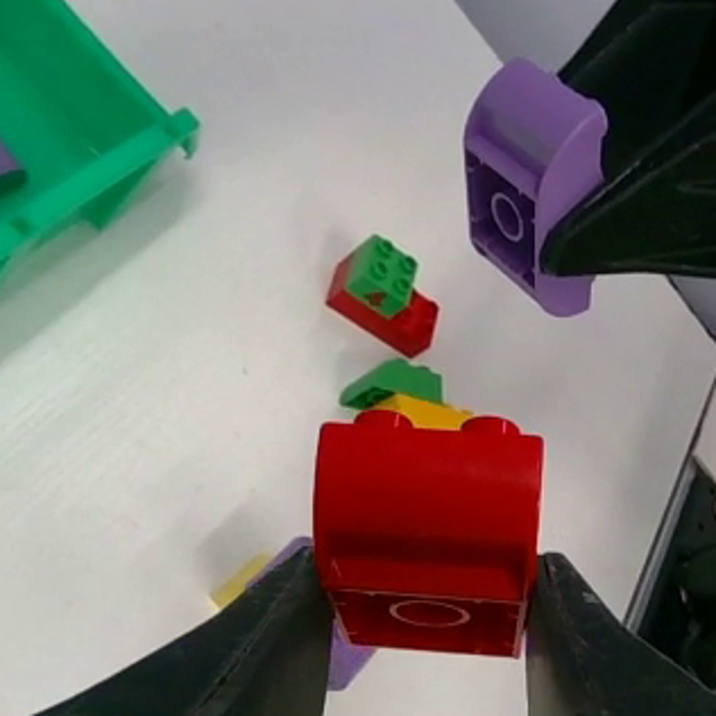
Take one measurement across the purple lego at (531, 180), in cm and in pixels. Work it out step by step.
Actual span ~ 5.4 cm
Opposite edges: (522, 287), (541, 68)
Span in the image = sqrt((541 - 522)**2 + (287 - 68)**2) = 220 px
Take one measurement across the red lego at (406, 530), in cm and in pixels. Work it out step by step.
Actual span ~ 3.0 cm
Opposite edges: (316, 524), (536, 539)
Span in the image = sqrt((536 - 316)**2 + (539 - 524)**2) = 221 px
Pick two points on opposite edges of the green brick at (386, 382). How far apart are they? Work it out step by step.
Actual span ~ 5.0 cm
Opposite edges: (350, 386), (441, 378)
Span in the image = sqrt((441 - 350)**2 + (386 - 378)**2) = 91 px
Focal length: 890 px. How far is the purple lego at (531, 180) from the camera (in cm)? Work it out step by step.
Distance = focal length * actual span / span in the image = 890 * 5.4 / 220 = 21.8 cm
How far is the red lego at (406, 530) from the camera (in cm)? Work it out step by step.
Distance = focal length * actual span / span in the image = 890 * 3.0 / 221 = 12.1 cm
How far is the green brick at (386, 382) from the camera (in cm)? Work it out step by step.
Distance = focal length * actual span / span in the image = 890 * 5.0 / 91 = 48.9 cm
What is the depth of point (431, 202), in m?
0.587
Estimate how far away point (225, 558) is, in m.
0.413
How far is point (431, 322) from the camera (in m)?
0.522
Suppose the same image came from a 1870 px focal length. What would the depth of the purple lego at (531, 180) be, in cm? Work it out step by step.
Distance = focal length * actual span / span in the image = 1870 * 5.4 / 220 = 45.9 cm
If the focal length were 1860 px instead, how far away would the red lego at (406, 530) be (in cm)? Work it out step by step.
Distance = focal length * actual span / span in the image = 1860 * 3.0 / 221 = 25.2 cm
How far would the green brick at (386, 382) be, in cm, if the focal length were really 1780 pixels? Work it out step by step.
Distance = focal length * actual span / span in the image = 1780 * 5.0 / 91 = 97.8 cm
